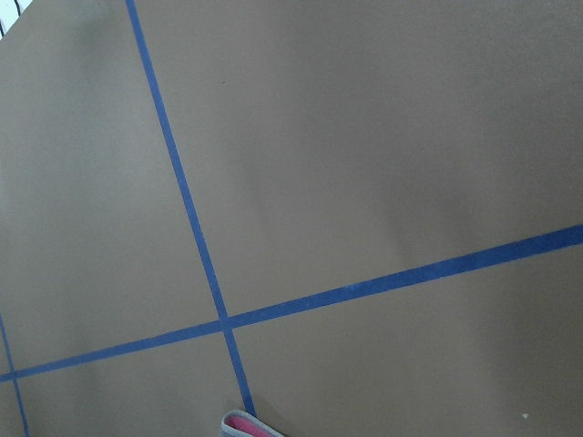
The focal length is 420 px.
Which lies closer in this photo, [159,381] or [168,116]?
[168,116]

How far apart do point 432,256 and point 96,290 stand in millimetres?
358

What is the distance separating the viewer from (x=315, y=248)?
1.013 feet

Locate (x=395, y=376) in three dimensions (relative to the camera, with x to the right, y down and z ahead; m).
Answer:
(0.070, 0.108, 0.283)

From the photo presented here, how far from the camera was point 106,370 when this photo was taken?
453mm

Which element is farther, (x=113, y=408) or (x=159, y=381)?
(x=113, y=408)

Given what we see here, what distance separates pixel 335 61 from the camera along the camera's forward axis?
291 millimetres

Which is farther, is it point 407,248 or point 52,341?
point 52,341

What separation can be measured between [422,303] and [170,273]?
0.230 m

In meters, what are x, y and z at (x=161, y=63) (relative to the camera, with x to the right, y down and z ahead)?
(-0.117, -0.139, 0.378)

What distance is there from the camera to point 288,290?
32.4 centimetres

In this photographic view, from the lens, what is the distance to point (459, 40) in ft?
0.816

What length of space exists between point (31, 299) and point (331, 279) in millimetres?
423

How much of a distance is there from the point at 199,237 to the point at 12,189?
323 mm

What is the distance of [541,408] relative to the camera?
23.9cm

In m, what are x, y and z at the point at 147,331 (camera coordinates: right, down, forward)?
(-0.142, 0.113, 0.413)

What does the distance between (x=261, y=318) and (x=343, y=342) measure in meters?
0.072

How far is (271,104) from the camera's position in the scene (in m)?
0.321

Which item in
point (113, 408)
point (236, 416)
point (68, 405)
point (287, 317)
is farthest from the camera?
point (68, 405)

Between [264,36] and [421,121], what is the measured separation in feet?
0.458

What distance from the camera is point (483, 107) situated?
245mm

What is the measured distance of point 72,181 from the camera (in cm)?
46.3

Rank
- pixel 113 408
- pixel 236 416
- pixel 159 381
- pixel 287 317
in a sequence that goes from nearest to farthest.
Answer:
1. pixel 287 317
2. pixel 236 416
3. pixel 159 381
4. pixel 113 408
